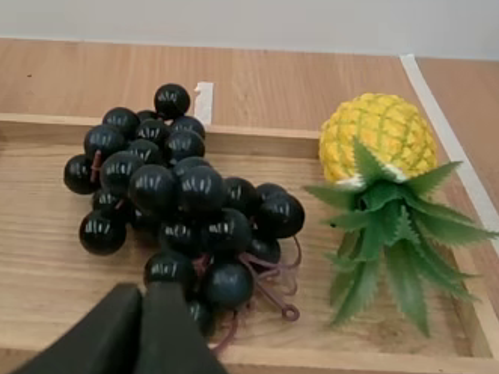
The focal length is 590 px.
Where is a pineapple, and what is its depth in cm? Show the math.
Position in the image: (379, 150)
Endpoints: (381, 94), (427, 334)
Size in pixels = √((427 - 381)² + (334 - 94)²) = 244 px
Real size ≈ 11.6 cm
Distance = focal length × real size / size in pixels = 590 × 11.6 / 244 = 28.0 cm
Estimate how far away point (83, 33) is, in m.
0.48
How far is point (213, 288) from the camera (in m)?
0.23
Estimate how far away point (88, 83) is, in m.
0.43
